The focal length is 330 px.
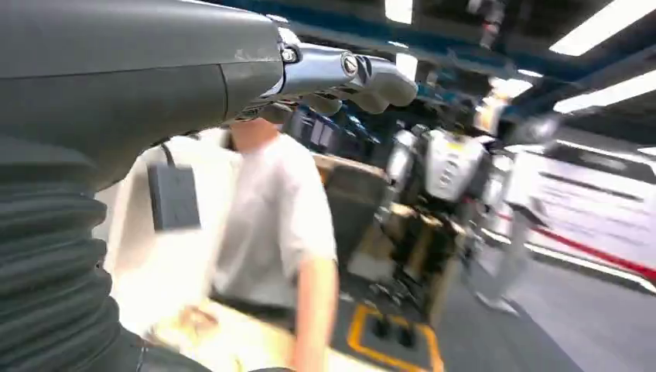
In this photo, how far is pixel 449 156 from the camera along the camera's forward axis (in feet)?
5.062

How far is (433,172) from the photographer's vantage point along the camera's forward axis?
61.98 inches

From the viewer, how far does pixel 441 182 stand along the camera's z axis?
5.125ft

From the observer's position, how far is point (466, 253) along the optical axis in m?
1.721

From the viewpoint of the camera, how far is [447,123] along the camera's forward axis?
5.225 ft
